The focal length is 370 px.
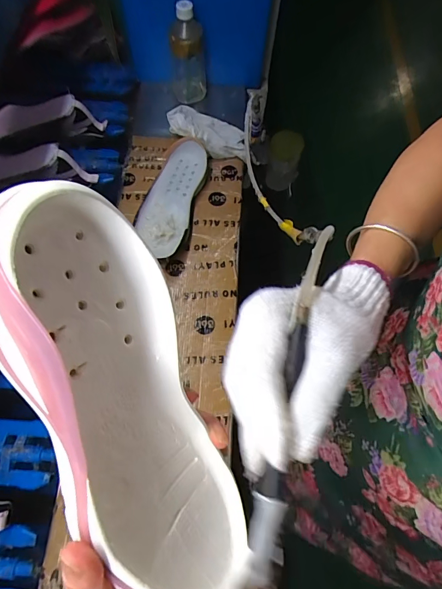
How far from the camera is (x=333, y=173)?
119.3 centimetres

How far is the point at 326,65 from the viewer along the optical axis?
0.797m

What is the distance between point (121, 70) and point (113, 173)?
0.907 ft

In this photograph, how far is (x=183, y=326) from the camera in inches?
23.90

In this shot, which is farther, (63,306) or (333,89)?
(333,89)

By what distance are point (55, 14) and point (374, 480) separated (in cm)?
101.4

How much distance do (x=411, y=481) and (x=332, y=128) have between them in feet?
3.206

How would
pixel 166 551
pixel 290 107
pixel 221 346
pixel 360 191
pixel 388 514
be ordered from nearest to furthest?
pixel 166 551 < pixel 388 514 < pixel 221 346 < pixel 290 107 < pixel 360 191

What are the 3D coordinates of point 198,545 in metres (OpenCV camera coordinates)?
(-0.014, 0.157, 0.232)

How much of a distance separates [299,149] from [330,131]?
0.309 meters

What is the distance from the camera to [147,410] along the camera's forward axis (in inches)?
8.16

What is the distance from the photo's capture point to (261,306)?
22.8cm

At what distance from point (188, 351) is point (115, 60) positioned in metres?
0.690

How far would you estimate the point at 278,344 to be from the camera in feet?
0.709

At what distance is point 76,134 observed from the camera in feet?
2.442

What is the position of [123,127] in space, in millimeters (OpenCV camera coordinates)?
(-213, -364, 807)

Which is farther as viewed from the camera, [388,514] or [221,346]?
[221,346]

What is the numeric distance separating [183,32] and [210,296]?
47.3 cm

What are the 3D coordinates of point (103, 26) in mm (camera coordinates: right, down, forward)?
(-247, -564, 780)

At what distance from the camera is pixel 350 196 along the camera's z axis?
51.09 inches

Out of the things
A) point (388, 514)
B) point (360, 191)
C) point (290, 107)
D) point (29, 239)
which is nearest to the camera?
point (29, 239)

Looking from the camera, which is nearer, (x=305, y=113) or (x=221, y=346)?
(x=221, y=346)

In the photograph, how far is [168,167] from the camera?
70.1 centimetres
